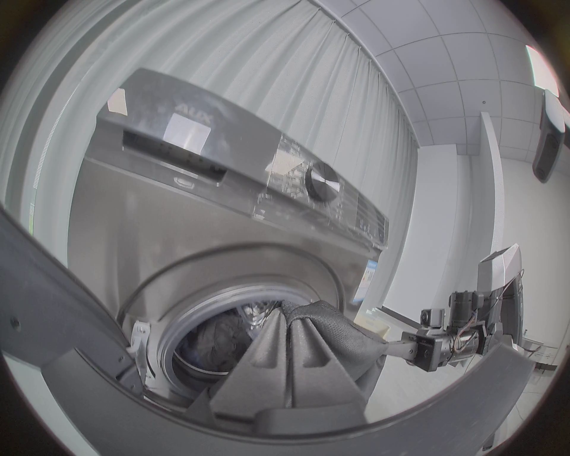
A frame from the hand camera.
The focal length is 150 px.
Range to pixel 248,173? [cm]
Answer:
Approximately 16.1 cm
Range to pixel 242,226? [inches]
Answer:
Approximately 7.0 in
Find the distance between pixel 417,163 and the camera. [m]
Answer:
Approximately 2.088 m
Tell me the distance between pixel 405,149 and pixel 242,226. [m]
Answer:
Approximately 2.635 m
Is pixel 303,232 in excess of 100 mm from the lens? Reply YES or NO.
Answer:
YES
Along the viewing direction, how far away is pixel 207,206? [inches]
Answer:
Approximately 6.0 in
